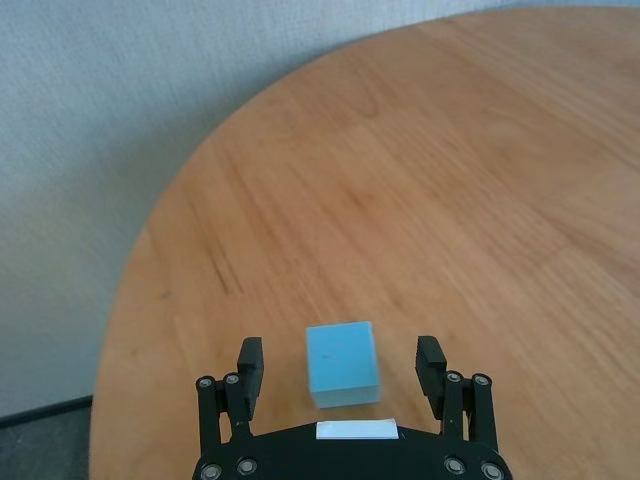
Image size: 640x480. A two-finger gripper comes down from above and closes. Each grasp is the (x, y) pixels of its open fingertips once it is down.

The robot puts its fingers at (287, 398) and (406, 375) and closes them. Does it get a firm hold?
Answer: Yes

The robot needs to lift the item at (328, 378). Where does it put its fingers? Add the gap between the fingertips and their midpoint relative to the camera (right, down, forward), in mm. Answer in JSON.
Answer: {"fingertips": [[291, 377], [398, 365]], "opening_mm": 53, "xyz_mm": [14, 63, 193]}

